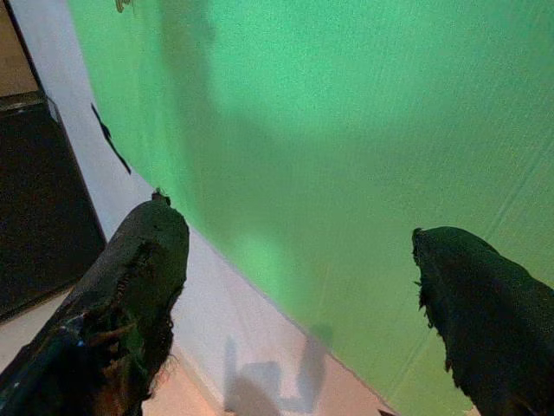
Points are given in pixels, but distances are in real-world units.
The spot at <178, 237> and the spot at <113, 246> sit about 1.7 centimetres from each other.
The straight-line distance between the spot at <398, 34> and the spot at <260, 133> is 11.4 centimetres.
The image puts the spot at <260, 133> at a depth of 23.3 centimetres.
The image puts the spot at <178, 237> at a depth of 9.0 centimetres.
